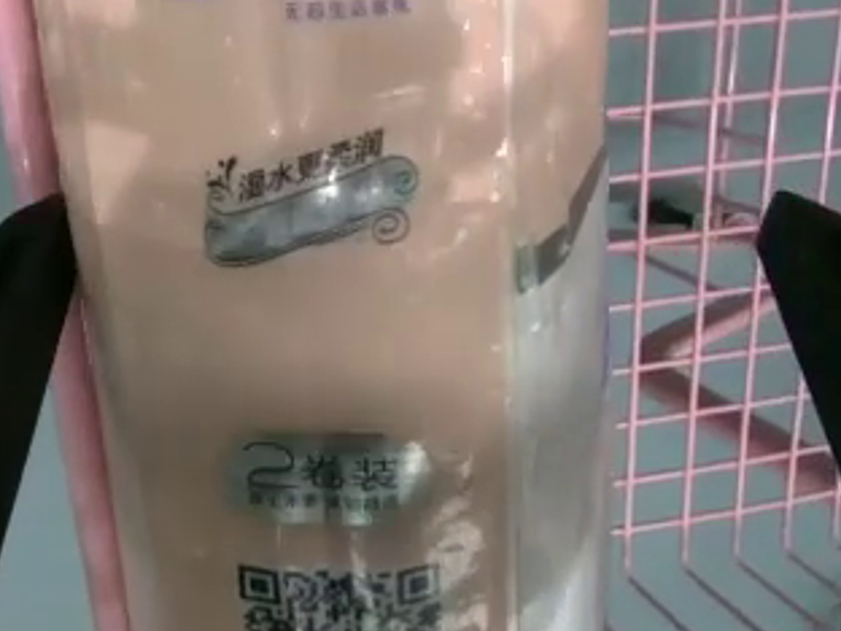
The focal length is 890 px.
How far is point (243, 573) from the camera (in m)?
0.120
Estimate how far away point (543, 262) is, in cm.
10.6
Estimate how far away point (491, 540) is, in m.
0.115
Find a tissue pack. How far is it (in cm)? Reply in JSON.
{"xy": [295, 257], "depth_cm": 9.9}
